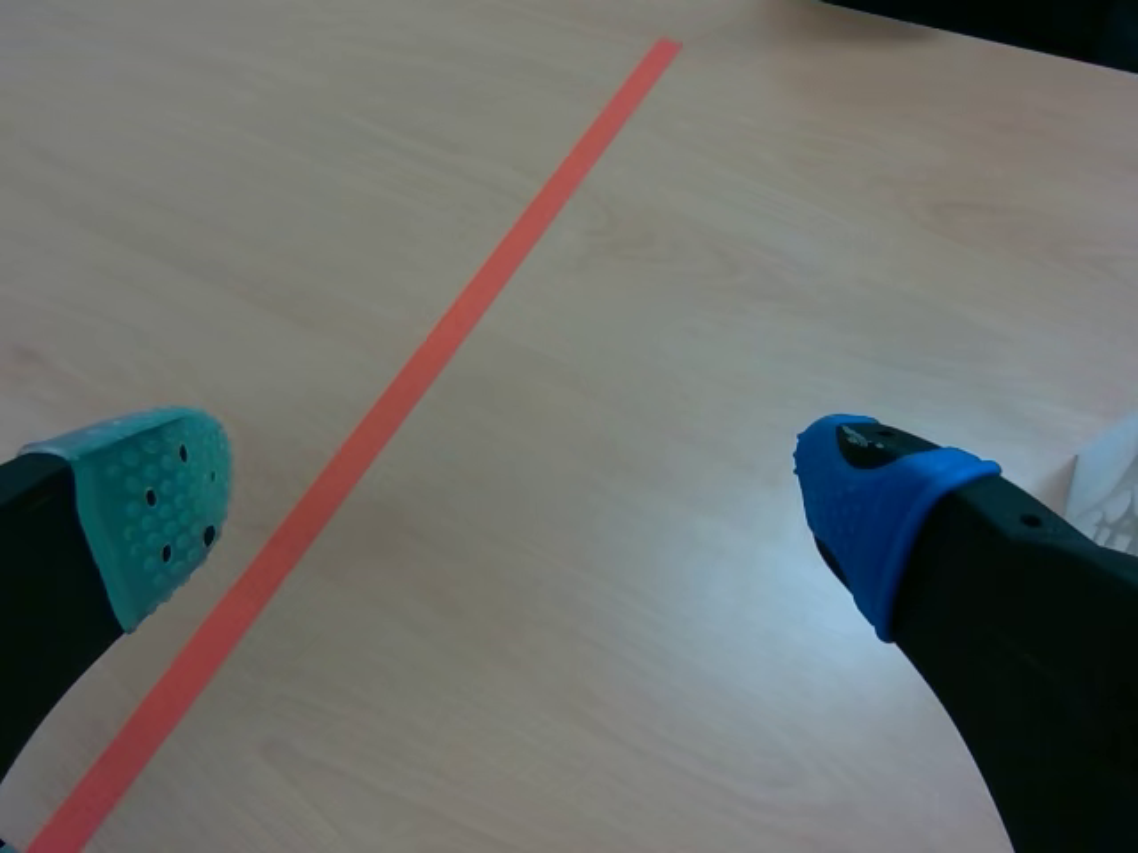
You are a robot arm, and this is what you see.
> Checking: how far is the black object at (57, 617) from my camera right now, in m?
around 0.080 m
